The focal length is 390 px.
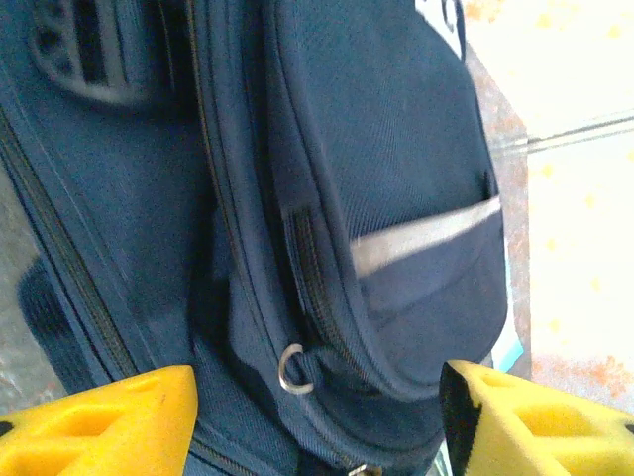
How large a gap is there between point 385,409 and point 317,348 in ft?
0.129

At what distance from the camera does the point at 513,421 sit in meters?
0.063

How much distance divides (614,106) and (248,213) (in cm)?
76.5

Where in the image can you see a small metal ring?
[293, 368]

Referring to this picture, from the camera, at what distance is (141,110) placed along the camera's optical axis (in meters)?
0.112

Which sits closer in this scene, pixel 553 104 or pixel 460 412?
pixel 460 412

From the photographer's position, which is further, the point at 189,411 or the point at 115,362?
the point at 115,362

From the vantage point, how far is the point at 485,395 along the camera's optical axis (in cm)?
7.1

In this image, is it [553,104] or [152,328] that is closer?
[152,328]

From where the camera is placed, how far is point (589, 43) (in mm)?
514

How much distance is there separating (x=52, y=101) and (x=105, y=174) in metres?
0.023

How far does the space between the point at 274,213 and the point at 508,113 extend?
25.75 inches

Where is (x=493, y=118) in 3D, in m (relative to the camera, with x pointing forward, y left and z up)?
(0.577, -0.271, 0.179)

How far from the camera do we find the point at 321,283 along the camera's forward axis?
105mm

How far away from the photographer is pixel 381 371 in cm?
11.5

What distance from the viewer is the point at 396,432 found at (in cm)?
13.0

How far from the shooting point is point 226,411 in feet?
0.402

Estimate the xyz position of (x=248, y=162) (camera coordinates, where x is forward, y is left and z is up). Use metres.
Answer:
(0.102, 0.017, 0.020)
